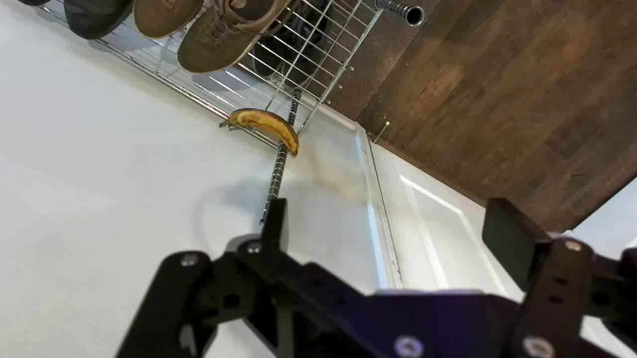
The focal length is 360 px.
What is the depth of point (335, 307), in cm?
8.2
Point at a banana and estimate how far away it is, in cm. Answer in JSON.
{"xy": [264, 121], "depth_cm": 79.0}
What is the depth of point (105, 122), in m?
0.653
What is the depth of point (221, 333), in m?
0.456
